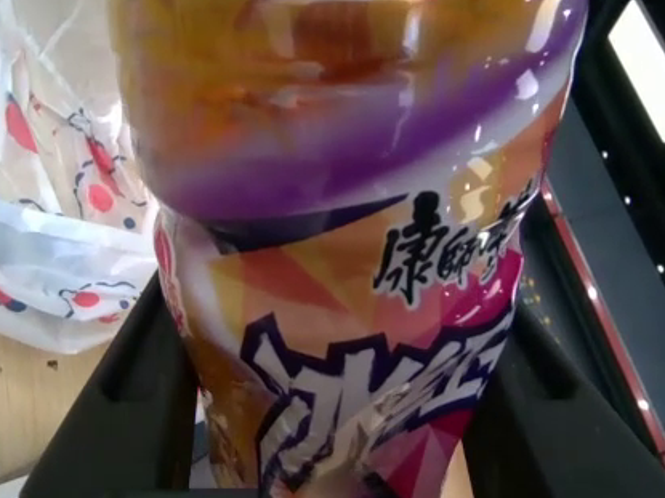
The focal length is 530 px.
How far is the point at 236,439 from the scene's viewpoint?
88mm

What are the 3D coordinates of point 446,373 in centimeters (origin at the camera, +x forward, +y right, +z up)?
(8.0, 1.7, -1.9)

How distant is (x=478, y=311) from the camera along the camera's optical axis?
7.7 cm

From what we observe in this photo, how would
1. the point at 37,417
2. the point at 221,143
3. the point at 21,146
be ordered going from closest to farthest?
the point at 221,143 < the point at 37,417 < the point at 21,146

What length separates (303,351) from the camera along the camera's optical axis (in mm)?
73

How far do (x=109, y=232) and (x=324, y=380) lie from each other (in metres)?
0.181

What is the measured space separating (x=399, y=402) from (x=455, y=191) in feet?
0.110

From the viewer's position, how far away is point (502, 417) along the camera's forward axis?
0.082 meters

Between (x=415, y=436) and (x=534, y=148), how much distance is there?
0.047 metres

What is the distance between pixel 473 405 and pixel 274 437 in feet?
0.109

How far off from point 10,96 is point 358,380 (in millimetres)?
255

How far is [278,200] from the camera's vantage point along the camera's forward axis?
0.209 ft

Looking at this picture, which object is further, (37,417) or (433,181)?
(37,417)

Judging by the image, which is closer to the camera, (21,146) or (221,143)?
(221,143)

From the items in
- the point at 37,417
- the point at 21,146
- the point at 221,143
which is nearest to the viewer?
the point at 221,143

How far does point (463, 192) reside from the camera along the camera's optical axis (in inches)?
2.65

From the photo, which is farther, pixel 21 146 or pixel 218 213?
pixel 21 146

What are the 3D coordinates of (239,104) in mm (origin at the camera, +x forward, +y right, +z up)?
(60, -11, 17)

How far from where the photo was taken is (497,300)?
7.8 centimetres

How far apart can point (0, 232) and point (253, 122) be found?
6.83 inches

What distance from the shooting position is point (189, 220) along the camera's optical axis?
6.9 cm

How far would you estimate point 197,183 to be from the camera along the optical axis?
0.214ft

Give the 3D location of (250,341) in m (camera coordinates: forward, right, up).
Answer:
(0.073, -0.012, -0.013)
